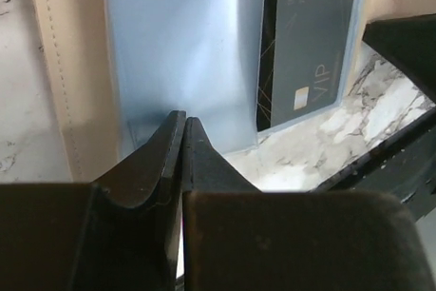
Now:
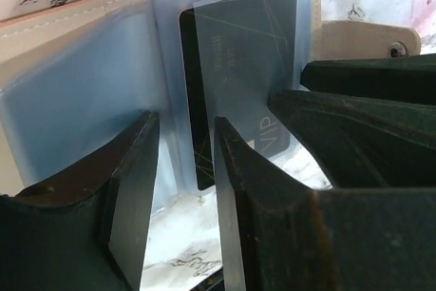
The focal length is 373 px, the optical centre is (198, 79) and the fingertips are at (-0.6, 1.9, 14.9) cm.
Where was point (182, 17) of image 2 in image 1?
out of view
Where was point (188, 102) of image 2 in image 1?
[262, 31]
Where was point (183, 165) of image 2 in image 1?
[246, 101]
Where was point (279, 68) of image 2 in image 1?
[339, 15]
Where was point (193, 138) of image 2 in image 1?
[260, 71]
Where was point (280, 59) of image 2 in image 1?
[341, 5]
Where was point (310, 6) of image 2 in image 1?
out of view
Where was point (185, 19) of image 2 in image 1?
out of view
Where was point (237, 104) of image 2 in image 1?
[301, 44]
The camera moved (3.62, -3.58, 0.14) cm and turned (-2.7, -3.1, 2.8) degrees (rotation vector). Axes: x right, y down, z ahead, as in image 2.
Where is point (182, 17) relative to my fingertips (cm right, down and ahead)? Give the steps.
Same point in image 1: out of view, so can't triangulate
Depth ≈ 13.2 cm
Right of the camera = (x - centre x) * depth / focal length = (182 - 198) * 13.2 / 373 = -0.6 cm
Down from the camera = (y - centre y) * depth / focal length = (17 - 79) * 13.2 / 373 = -2.2 cm
From the fingertips = (right, down, depth) - fingertips = (-0.6, -2.2, 13.2) - (-0.6, 1.9, 14.9) = (0.0, -4.1, -1.7) cm
Between the fingers? no
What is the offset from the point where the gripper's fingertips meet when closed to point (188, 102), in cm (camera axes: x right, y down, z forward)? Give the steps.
Same point in image 1: (262, 31)
Lens distortion: small
Without the rotation = (262, 31) rotated by (2.7, 3.1, -2.8) degrees = (281, 9)
Parallax in x = 281 - 188 = 93 px
Pixels from centre = 281 - 198 = 83 px
Depth = (focal length * move right - pixels from centre * move ahead) / parallax = (373 * 3.62 - 83 * 0.14) / 93 = (1350.26 - 11.62) / 93 = 1338.64 / 93 = 14.4 cm
Right of the camera = (x - centre x) * depth / focal length = (188 - 198) * 14.4 / 373 = -0.4 cm
Down from the camera = (y - centre y) * depth / focal length = (102 - 79) * 14.4 / 373 = 0.9 cm
From the fingertips = (right, down, depth) - fingertips = (-0.4, 0.9, 14.4) - (-0.6, 1.9, 14.9) = (0.2, -1.0, -0.5) cm
Between the fingers? maybe
